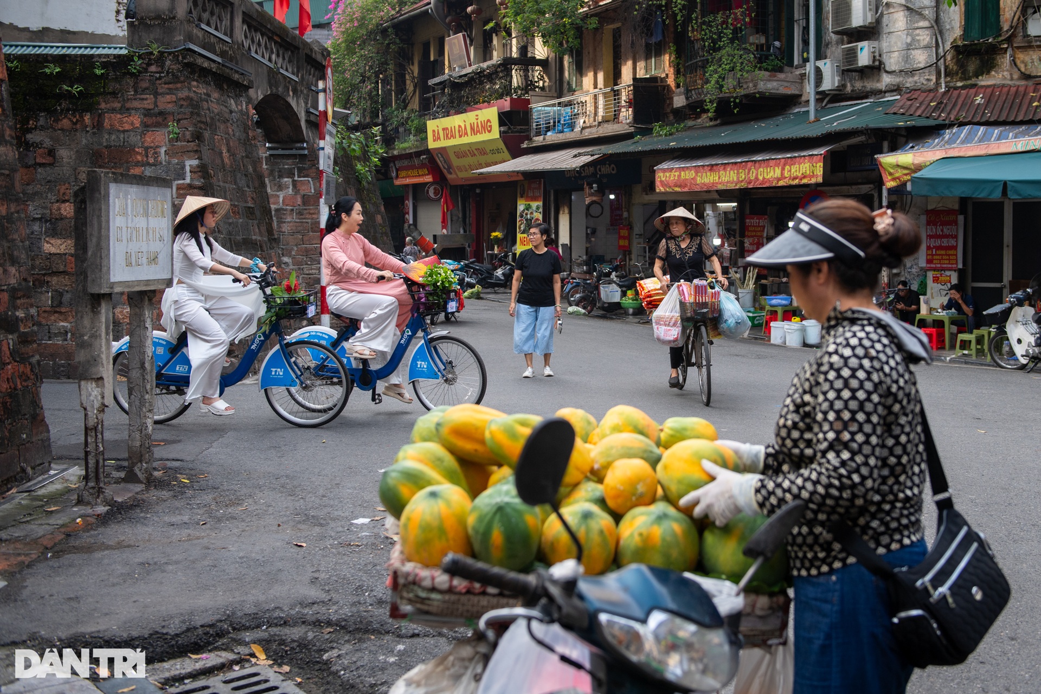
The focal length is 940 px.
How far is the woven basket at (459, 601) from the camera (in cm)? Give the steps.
Endpoints: (397, 591), (518, 605)
True size ≈ 27.2 cm
Apparent size = √((518 − 397)² + (605 − 591)²) = 122 px
Depth = focal length × true size ÷ apparent size = 940 × 27.2 ÷ 122 = 209.6 cm
